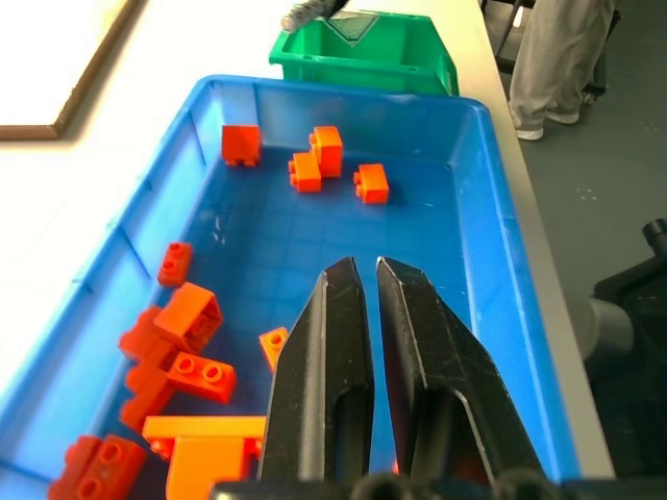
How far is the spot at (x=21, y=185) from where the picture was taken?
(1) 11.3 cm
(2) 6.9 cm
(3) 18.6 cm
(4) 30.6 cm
4
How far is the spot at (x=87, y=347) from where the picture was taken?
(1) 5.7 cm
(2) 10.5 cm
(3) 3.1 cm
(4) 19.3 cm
4
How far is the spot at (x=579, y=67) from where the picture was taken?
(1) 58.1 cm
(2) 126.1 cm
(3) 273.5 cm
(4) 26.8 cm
2
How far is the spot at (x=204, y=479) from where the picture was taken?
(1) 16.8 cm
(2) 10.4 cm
1
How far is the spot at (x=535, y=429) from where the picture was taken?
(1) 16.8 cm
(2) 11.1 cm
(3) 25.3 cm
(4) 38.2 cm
1
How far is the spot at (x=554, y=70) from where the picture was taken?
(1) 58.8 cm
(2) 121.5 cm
2
